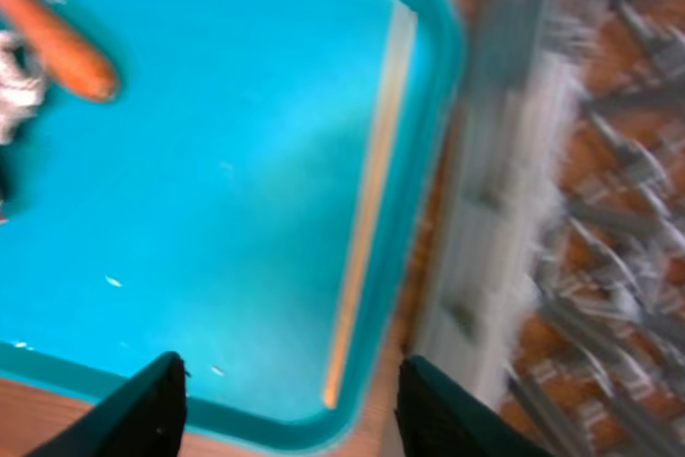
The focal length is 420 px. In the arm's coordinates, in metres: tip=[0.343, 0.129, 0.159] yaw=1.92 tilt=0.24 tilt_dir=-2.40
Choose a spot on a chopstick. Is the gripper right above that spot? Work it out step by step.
Chopstick: at (372, 213)
Where the gripper would land: (317, 225)
Gap right in the image ≈ 0.033 m
Gap up in the image ≈ 0.008 m
Image right, in the arm's axes = (cos(yaw), sin(yaw)) = (cos(1.92), sin(1.92)) = (-0.342, 0.940)
Image up, in the arm's axes = (-sin(yaw), cos(yaw)) = (-0.940, -0.342)
Move = gap right × image right + gap up × image up = 0.033 × (-0.342, 0.940) + 0.008 × (-0.940, -0.342) = (-0.019, 0.028) m
Goal = tip + move = (0.343, 0.129) + (-0.019, 0.028) = (0.324, 0.157) m
Distance to move = √((-0.019)² + 0.028²) = 0.034 m
Lined up (within 0.02 m)? 0.034 ≥ 0.02, so no
